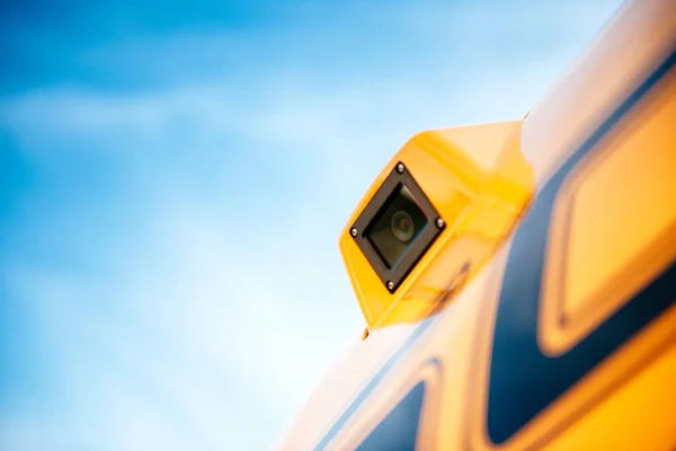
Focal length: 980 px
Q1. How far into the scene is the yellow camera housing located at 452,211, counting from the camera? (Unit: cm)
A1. That's 79.6 cm.

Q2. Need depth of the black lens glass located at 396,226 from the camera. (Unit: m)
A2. 0.854 m or so.

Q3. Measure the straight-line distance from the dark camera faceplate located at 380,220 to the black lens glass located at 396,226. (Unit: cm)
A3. Close to 1.9 cm.

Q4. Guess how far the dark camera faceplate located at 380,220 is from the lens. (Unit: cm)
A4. It's about 86.7 cm away.

